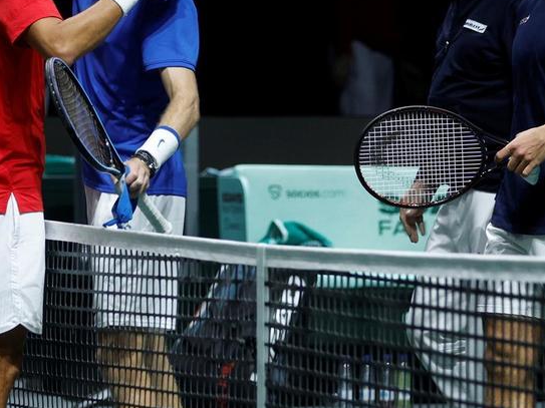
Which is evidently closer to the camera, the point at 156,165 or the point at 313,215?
the point at 156,165

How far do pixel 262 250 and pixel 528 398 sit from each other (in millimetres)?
1159

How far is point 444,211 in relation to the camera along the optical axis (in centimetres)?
1247

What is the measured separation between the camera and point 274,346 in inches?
376

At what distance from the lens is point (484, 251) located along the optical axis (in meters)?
12.0

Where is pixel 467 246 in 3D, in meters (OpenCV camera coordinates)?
(0.64, 0.14, 12.43)

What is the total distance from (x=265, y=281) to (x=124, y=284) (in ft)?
3.46

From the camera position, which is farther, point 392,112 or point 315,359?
point 392,112

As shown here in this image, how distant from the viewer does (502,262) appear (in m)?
8.30

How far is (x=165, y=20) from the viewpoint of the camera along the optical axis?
11059 mm

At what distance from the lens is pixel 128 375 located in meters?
10.4

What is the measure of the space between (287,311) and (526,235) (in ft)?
6.23

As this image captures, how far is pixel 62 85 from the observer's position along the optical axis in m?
9.86

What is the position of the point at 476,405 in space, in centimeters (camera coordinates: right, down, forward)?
(47, 47, 882)

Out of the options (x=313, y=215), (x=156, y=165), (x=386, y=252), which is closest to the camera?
(x=386, y=252)

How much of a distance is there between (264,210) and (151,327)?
9.98 meters

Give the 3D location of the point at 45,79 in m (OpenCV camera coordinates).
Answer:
(-0.61, -0.33, 10.14)

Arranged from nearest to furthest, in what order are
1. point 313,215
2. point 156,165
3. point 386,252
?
1. point 386,252
2. point 156,165
3. point 313,215

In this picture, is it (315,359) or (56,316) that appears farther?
(56,316)

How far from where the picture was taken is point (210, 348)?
1008 centimetres

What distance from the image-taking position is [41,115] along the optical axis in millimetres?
10657

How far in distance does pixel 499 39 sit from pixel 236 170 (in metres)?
8.24

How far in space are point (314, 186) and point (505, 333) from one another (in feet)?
38.7
